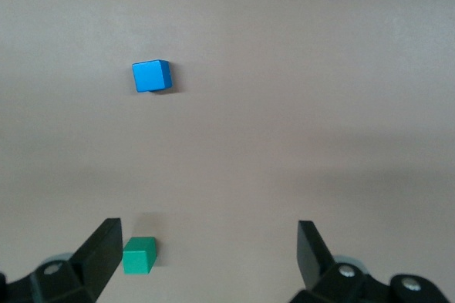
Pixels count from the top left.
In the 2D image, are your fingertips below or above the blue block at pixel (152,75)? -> below
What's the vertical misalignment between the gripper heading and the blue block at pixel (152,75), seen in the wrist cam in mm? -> up 94
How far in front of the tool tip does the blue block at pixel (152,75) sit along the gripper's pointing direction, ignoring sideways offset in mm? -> 350
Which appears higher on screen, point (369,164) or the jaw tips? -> point (369,164)
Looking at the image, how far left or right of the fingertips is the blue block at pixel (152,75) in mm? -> left 120
